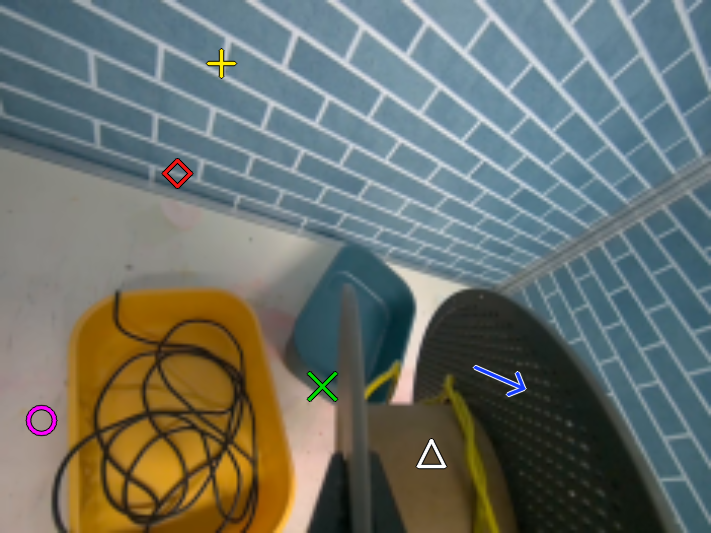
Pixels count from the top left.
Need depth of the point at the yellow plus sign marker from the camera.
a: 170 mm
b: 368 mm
b
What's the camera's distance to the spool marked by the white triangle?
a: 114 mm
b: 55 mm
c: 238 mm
a
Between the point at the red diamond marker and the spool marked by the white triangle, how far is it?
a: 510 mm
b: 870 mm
a
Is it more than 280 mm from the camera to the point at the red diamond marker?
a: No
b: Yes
b
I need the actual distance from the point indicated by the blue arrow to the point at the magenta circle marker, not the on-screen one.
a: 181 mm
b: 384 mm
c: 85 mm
b
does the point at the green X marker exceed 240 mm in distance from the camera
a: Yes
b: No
a
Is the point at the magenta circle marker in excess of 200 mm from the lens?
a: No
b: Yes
b
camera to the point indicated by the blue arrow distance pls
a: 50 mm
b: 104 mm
b
